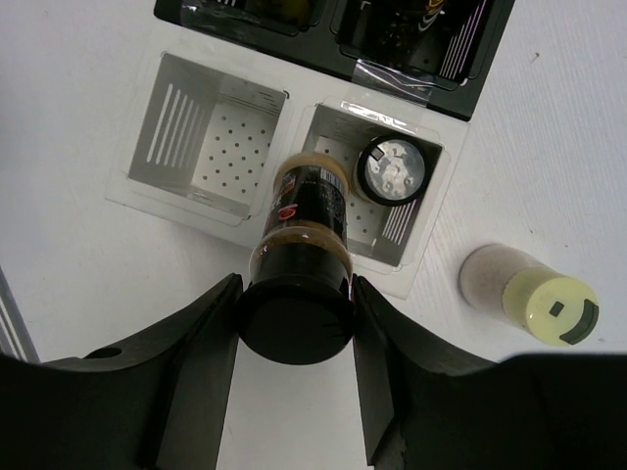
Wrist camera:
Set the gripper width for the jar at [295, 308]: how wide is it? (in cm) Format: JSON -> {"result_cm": 3.7}
